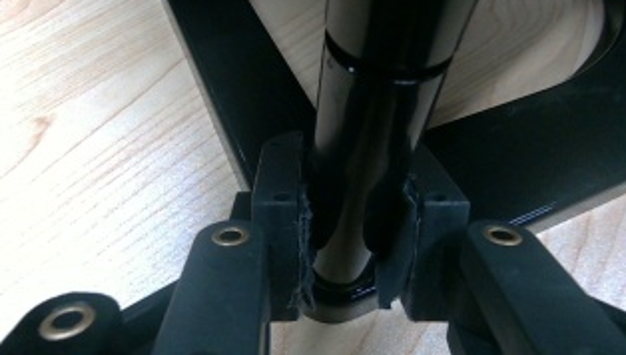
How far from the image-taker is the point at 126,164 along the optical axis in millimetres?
133

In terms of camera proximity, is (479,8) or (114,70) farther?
(479,8)

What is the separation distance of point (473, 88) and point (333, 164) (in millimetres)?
103

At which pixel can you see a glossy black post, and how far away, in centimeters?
(377, 92), 6.4 centimeters

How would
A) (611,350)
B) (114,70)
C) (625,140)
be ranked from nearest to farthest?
(611,350)
(625,140)
(114,70)

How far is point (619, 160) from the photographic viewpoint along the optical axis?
4.82 inches

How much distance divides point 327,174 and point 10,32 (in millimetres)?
155

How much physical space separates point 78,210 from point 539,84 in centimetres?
16.4

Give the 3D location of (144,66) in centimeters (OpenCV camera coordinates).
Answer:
(-6.2, -4.0, 15.7)

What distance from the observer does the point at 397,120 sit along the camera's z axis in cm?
6.8

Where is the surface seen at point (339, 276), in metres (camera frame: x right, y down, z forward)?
(0.006, 0.022, 0.097)

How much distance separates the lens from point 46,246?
11.6 centimetres

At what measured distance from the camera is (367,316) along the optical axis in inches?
3.99

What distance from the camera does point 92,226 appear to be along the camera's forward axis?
12.0 cm

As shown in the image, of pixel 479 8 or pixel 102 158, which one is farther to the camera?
pixel 479 8

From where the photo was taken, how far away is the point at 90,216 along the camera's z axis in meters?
0.122

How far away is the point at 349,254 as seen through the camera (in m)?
0.093

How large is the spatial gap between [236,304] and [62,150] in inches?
4.10
